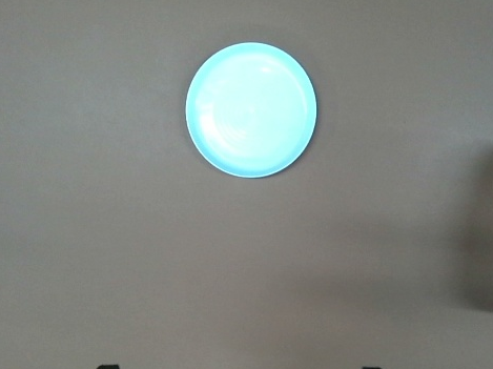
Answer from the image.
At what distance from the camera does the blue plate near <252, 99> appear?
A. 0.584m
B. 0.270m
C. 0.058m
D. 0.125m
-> A
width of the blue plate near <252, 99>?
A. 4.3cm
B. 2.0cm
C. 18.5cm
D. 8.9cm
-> C
